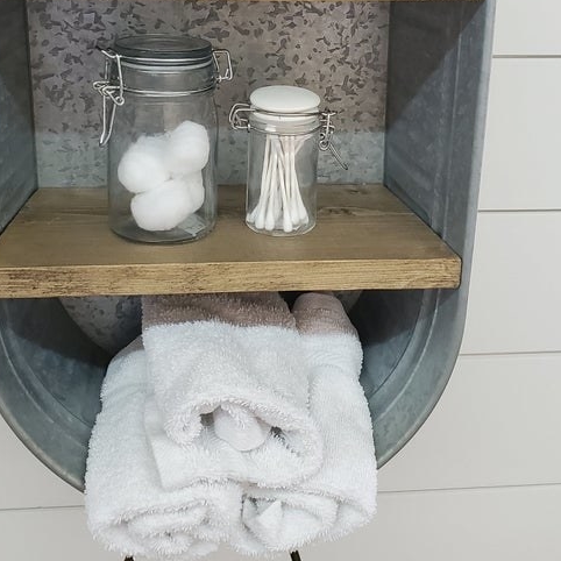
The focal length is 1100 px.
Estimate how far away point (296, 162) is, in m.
0.782
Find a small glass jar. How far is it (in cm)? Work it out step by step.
Location: (162, 135)
Opposite edges: (162, 36), (162, 241)
Apparent span = 241 − 36 = 205 px
True span ≈ 14.1 cm
Depth = focal length × true span ÷ apparent span = 1100 × 14.1 ÷ 205 = 75.7 cm
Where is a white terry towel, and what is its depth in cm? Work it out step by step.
Location: (342, 445)
Opposite edges: (296, 548), (342, 307)
Apparent span = √((342 − 296)² + (548 − 307)²) = 245 px
True span ≈ 16.4 cm
Depth = focal length × true span ÷ apparent span = 1100 × 16.4 ÷ 245 = 73.6 cm
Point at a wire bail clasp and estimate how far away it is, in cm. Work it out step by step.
Location: (109, 93)
Opposite edges: (104, 146), (112, 51)
Apparent span = √((112 − 104)² + (146 − 51)²) = 95 px
True span ≈ 6.8 cm
Depth = focal length × true span ÷ apparent span = 1100 × 6.8 ÷ 95 = 78.7 cm
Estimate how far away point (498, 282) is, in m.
0.943
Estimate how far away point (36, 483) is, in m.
0.946
